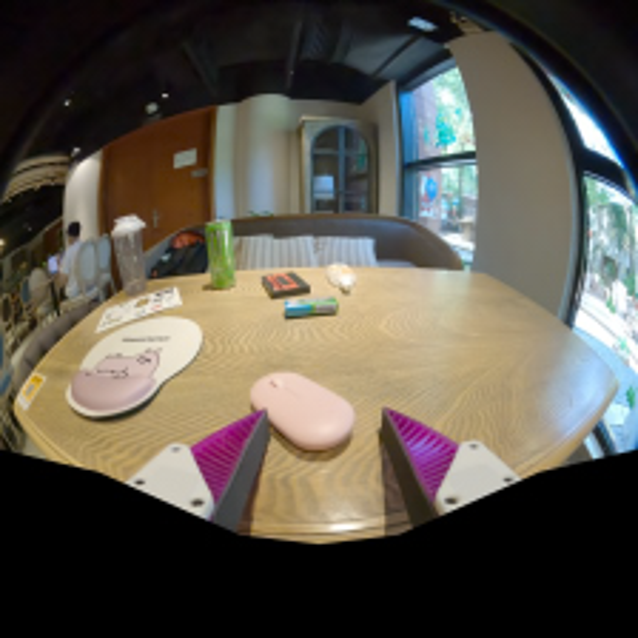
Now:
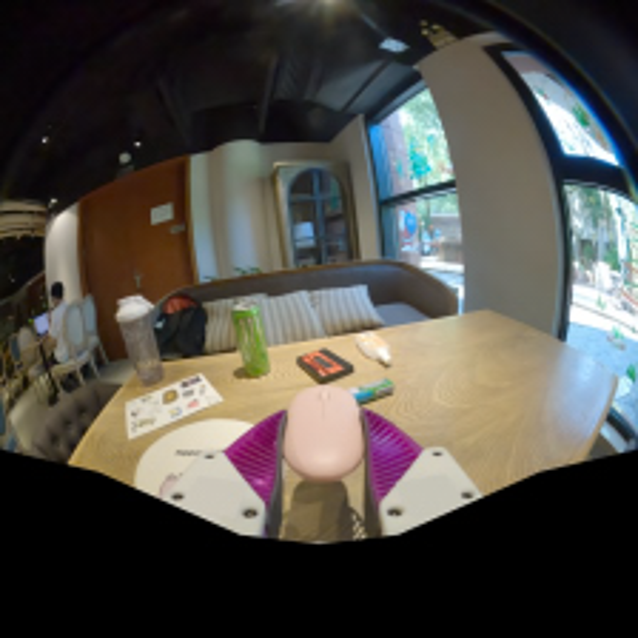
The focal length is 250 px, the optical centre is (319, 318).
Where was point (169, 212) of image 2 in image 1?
[192, 157]
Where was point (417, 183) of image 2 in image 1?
[441, 151]
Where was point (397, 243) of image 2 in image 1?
[416, 206]
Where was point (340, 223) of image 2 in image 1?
[364, 181]
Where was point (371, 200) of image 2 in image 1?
[395, 162]
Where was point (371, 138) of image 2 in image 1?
[401, 104]
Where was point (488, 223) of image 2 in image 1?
[503, 195]
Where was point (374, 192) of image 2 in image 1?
[399, 155]
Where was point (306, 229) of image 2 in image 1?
[326, 182]
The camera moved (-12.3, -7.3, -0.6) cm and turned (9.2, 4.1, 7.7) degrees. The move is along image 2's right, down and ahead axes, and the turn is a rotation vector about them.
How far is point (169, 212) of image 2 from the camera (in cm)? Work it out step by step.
In image 1: (192, 157)
Lens distortion: too large to triangulate
Depth by eye ≈ 249.8 cm
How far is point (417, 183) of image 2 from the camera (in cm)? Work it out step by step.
In image 1: (441, 151)
Lens distortion: too large to triangulate
Depth by eye ≈ 176.7 cm
